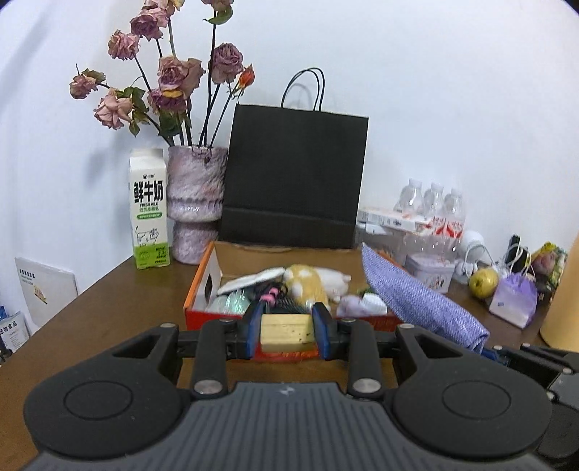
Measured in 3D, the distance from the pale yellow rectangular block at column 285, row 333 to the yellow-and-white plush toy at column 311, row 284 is 10.9 in.
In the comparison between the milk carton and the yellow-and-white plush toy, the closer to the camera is the yellow-and-white plush toy.
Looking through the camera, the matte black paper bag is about 19.2 in away.
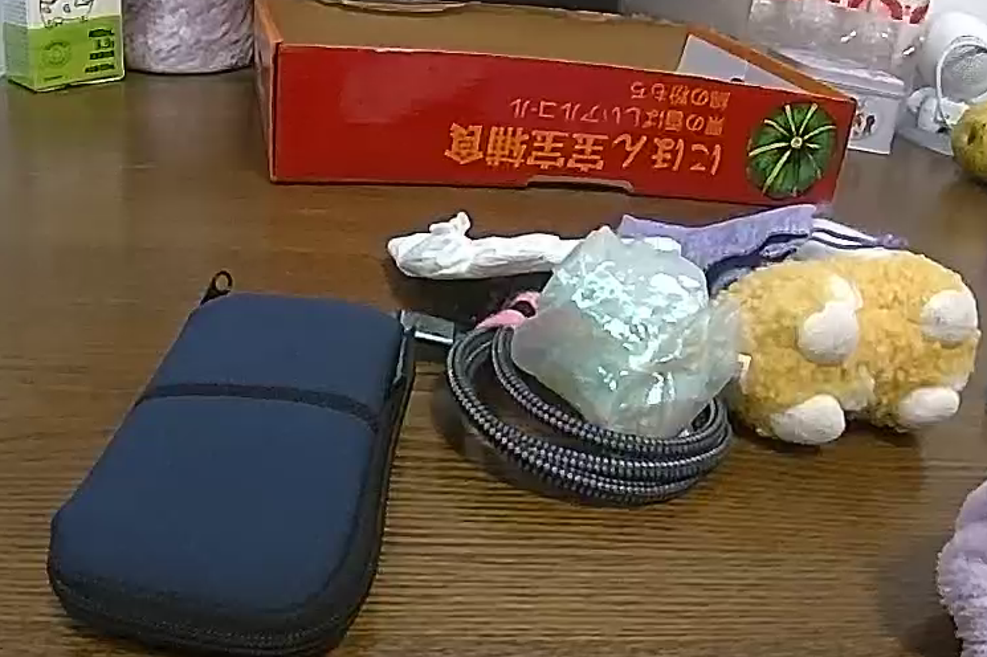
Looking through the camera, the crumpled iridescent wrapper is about 10.3 in away.
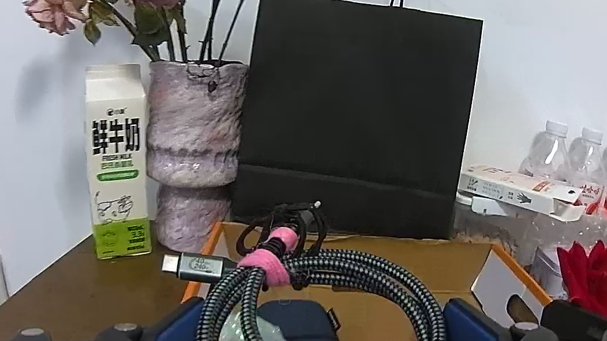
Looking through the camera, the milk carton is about 18.1 in away.
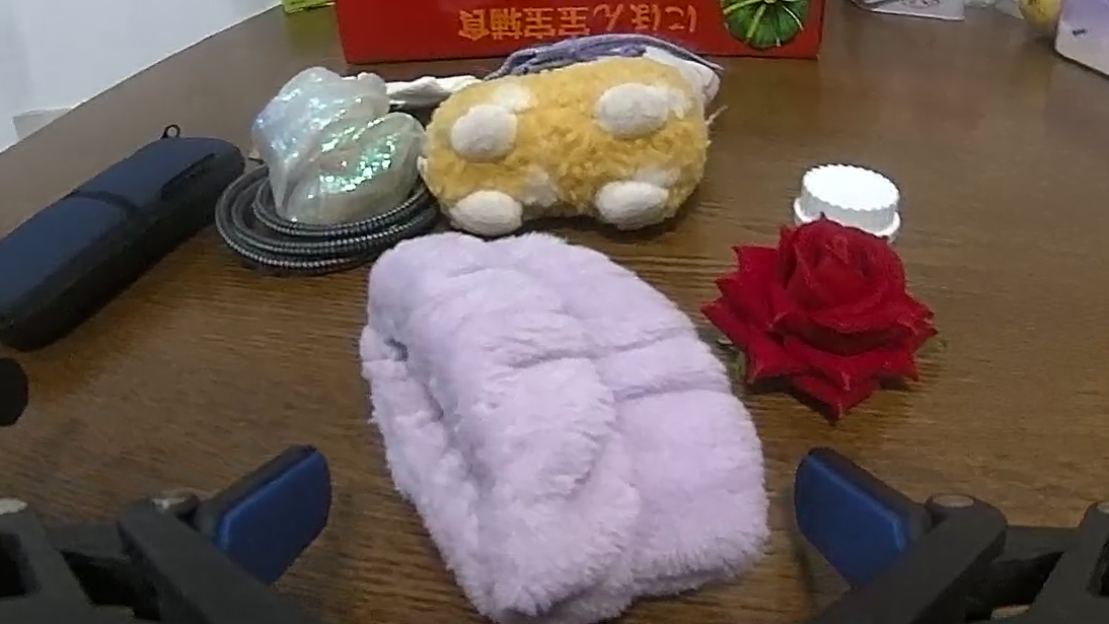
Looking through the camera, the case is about 9.6 in away.
